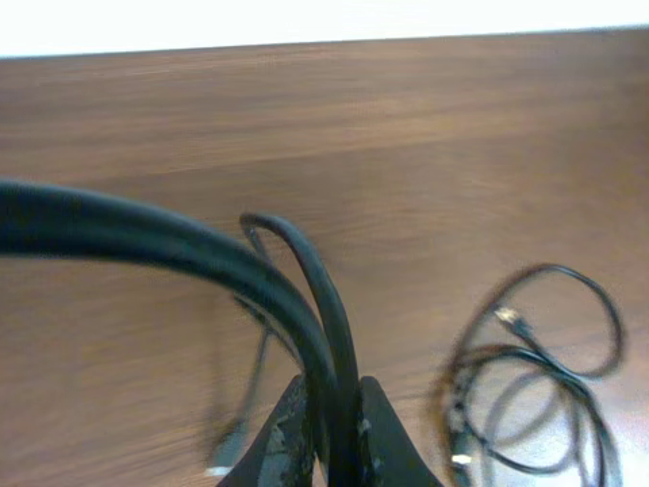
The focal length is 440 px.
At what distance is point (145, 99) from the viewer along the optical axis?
18.53 inches

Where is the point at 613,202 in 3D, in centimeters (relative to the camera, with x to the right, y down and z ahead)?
(35.5, -5.1, 52.1)

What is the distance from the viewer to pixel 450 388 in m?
0.424

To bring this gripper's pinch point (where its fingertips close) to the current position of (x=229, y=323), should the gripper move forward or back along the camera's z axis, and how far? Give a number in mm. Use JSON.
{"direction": "forward", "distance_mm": 318}

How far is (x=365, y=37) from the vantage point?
536 millimetres

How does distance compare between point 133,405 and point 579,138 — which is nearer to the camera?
point 133,405

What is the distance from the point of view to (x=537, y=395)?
434 mm

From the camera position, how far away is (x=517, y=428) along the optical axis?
1.383 ft

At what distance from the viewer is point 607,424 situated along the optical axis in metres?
0.436

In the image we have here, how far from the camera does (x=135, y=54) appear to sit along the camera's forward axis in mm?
485

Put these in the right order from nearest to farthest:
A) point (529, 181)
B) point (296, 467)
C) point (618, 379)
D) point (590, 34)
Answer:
point (296, 467) < point (618, 379) < point (529, 181) < point (590, 34)

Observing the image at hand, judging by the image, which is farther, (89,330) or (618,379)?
(618,379)

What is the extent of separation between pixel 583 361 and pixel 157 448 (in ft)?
1.397

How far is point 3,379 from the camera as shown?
374mm

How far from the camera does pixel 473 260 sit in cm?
46.9

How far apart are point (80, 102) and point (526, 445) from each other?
1.856ft

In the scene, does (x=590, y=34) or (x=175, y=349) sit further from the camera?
(x=590, y=34)

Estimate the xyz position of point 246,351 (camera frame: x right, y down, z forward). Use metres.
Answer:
(-0.071, 0.099, 0.408)

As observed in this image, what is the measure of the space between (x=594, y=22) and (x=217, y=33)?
1.674ft

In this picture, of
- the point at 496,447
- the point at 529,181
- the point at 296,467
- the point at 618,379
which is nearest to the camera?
the point at 296,467

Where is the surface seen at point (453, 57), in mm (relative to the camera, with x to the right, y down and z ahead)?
(165, -237, 550)

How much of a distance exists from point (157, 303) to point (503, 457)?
1.176 ft

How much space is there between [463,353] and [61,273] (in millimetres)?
388

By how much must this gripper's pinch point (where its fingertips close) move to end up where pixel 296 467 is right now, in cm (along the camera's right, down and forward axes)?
(-0.7, -0.3, -3.5)

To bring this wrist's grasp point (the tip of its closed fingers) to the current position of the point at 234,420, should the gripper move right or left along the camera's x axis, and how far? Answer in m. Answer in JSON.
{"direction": "left", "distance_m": 0.082}

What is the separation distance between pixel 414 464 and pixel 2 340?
0.435 m

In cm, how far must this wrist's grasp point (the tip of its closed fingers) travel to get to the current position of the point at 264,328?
33.0
